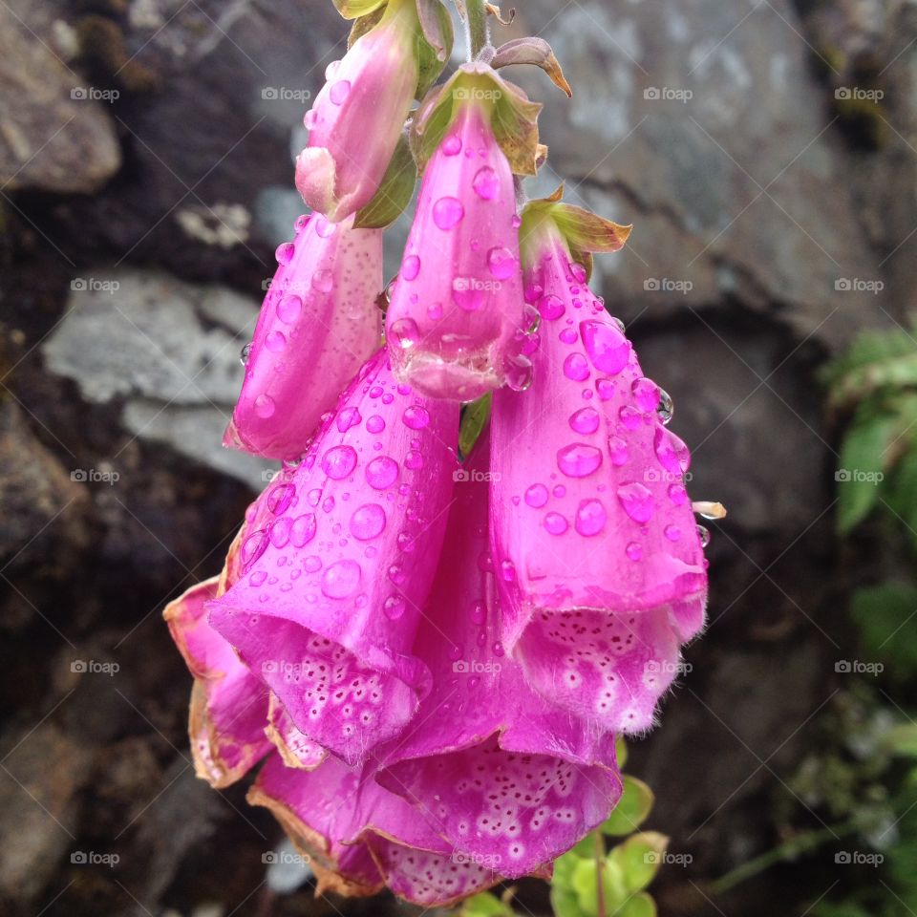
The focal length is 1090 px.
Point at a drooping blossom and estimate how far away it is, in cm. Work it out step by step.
Location: (590, 513)
Endpoints: (556, 230), (617, 727)
Apparent size = sqrt((617 - 556)**2 + (727 - 230)**2) = 501 px
True size ~ 4.3 cm
Depth = focal length * true size / apparent size = 1090 * 4.3 / 501 = 9.4 cm
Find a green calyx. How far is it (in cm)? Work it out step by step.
Location: (496, 107)
Endpoints: (420, 106), (537, 126)
Apparent size = sqrt((537 - 420)**2 + (126 - 106)**2) = 119 px
True size ~ 1.0 cm
Depth = focal length * true size / apparent size = 1090 * 1.0 / 119 = 9.2 cm
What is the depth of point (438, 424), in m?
0.101
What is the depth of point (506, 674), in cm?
9.8
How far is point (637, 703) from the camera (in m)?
0.093
